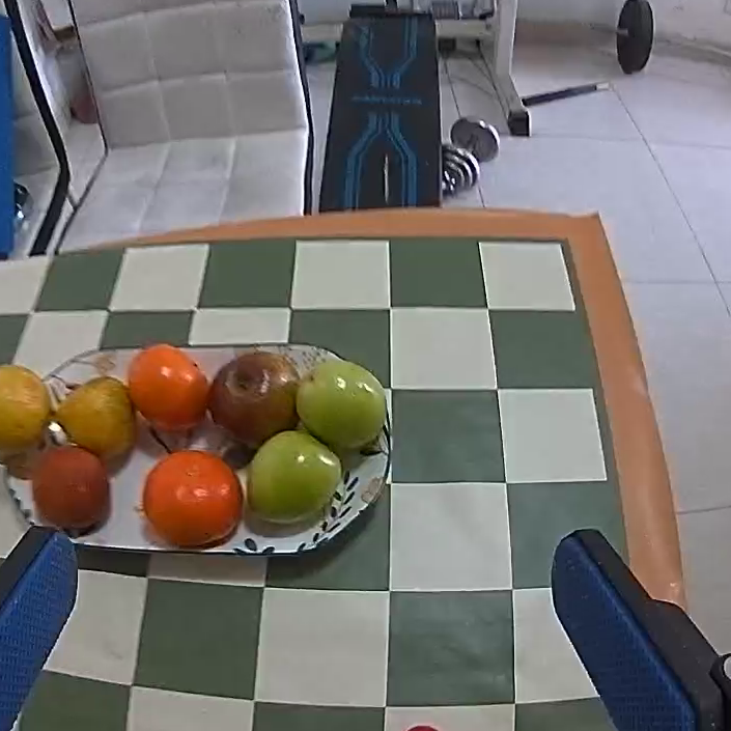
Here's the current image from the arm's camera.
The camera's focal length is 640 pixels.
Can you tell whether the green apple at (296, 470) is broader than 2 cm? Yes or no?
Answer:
Yes
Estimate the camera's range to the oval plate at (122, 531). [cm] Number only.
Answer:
40.5
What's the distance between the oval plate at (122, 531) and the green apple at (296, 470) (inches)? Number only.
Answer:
5.1
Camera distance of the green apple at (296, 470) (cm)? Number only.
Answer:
37.8
